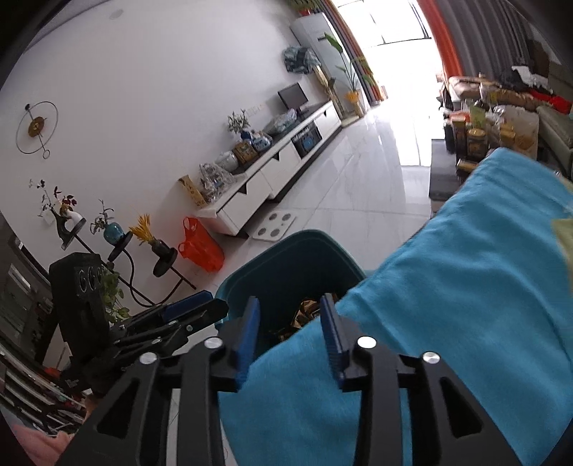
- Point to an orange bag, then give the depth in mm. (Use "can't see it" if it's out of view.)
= (201, 247), 1383 mm
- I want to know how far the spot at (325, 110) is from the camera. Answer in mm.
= 2018
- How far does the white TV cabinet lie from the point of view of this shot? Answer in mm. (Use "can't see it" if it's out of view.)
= 1637
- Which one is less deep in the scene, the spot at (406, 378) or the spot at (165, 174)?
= spot at (406, 378)
